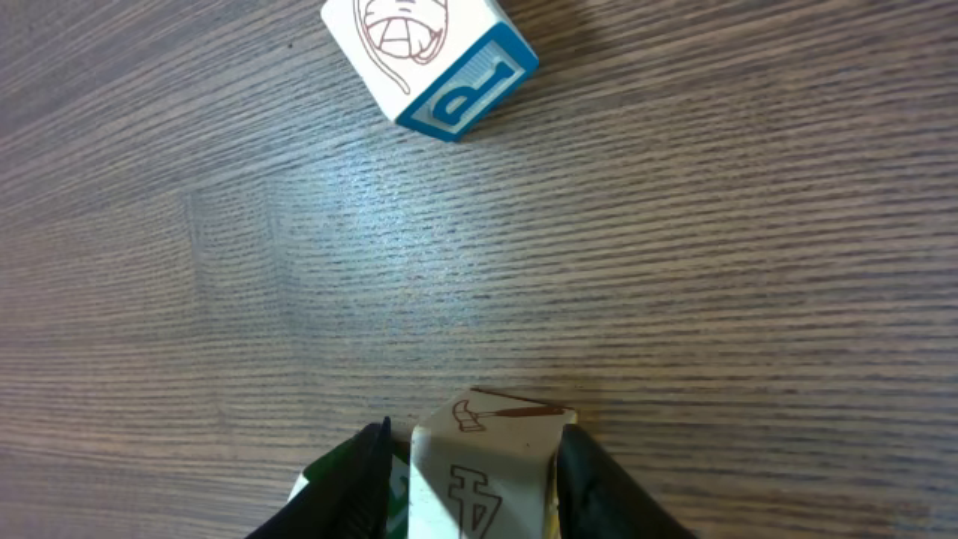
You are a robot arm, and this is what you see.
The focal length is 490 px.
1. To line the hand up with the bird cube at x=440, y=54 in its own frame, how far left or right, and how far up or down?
Shift 0.6 centimeters to the left and 7.0 centimeters up.
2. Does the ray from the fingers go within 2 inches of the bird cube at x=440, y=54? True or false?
False.
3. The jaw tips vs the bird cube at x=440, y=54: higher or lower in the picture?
In the picture, the jaw tips appear lower than the bird cube at x=440, y=54.
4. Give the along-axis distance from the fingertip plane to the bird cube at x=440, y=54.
3.0 centimeters from the fingertips.
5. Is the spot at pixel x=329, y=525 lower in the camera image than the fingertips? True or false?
True.
